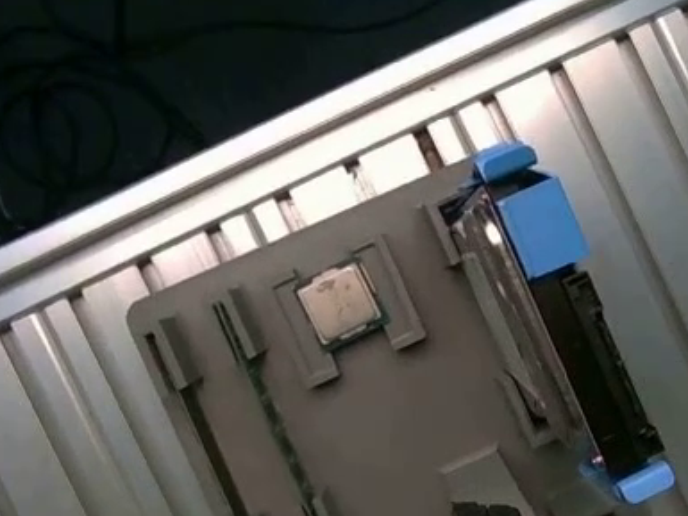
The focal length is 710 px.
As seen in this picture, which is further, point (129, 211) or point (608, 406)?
point (129, 211)

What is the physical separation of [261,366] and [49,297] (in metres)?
0.118

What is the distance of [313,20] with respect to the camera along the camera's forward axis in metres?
1.210

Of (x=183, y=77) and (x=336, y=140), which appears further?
(x=183, y=77)

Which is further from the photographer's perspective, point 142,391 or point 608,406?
point 142,391

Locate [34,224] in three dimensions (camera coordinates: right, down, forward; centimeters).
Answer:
(-51.7, -5.7, 126.0)

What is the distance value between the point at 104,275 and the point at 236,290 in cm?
7.6

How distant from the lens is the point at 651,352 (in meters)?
0.359

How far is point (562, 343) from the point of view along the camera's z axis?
0.695ft

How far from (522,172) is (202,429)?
8.80 inches

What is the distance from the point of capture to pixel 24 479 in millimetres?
386

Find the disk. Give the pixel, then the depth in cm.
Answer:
[549, 318], 21.2 cm

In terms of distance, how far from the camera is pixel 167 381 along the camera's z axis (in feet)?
1.155

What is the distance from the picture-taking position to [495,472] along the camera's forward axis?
0.329 metres

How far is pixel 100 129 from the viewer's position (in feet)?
4.086

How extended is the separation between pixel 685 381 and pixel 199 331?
0.841 feet

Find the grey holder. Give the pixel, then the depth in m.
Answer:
(399, 425), 0.362 m

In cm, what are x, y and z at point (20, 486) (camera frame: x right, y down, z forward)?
(-16.7, 11.9, 38.6)

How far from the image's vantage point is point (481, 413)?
35.8 centimetres
